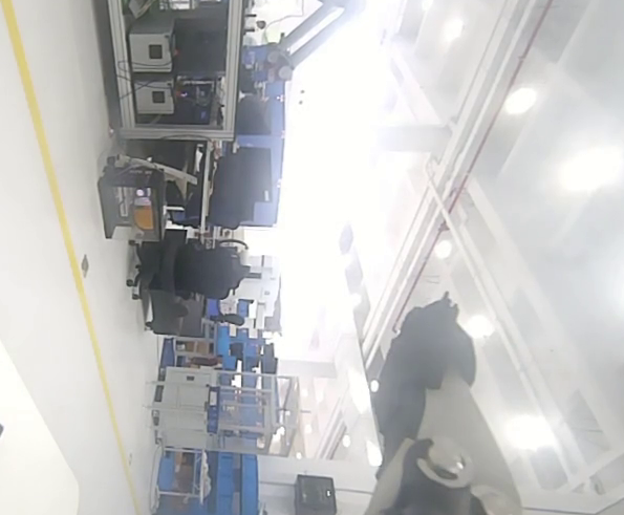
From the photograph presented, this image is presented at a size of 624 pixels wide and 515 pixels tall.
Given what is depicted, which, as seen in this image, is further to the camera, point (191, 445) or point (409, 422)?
point (191, 445)

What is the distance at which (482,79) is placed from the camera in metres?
6.41

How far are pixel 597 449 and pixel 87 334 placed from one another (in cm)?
461.9

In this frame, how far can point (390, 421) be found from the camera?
11.0cm

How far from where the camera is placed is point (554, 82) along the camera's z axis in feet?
18.92

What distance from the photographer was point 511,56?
612.6 centimetres

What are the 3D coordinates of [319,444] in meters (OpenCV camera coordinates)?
(0.022, 2.707, 6.828)

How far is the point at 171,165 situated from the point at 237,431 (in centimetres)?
335.9

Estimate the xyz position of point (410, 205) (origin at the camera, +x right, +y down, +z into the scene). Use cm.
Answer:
(119.5, -67.7, 725.8)

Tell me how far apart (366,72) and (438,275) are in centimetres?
288.3

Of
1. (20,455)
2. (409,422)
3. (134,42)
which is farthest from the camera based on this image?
(134,42)

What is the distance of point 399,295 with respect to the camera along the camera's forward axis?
7231 mm

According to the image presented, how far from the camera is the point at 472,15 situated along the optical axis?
6708 millimetres

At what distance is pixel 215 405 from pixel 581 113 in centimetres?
459.1

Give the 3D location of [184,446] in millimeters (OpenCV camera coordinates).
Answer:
(-1506, 2230, 5135)

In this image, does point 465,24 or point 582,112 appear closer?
point 582,112

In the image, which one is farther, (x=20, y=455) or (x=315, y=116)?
(x=315, y=116)

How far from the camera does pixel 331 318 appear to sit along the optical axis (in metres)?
7.22

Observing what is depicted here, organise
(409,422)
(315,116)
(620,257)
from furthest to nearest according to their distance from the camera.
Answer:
(315,116), (620,257), (409,422)

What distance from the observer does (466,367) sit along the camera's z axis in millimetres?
119

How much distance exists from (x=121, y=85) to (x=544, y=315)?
462.3 cm

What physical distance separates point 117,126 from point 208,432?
3623 millimetres

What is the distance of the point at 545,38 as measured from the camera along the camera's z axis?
590.9 centimetres
